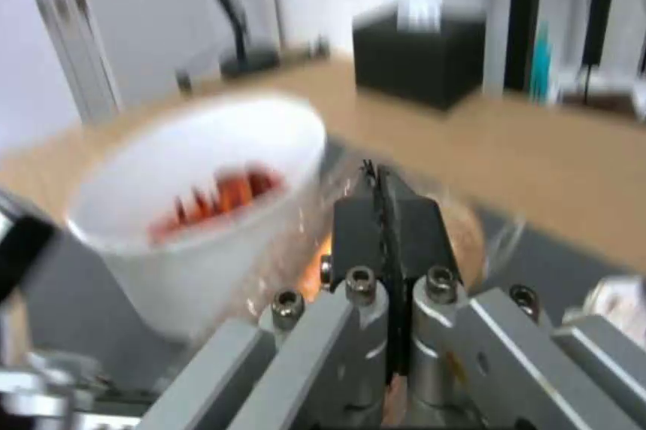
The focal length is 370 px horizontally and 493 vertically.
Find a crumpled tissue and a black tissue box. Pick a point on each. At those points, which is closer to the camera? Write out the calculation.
Crumpled tissue: at (620, 298), depth ≈ 24.4 cm
Black tissue box: at (420, 53), depth ≈ 58.2 cm
Compare the depths: 24.4 < 58.2
Answer: crumpled tissue
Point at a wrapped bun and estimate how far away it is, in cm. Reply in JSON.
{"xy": [468, 234], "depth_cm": 29.7}
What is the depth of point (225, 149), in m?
0.460
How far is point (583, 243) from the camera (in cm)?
34.8
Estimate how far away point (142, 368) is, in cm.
32.3
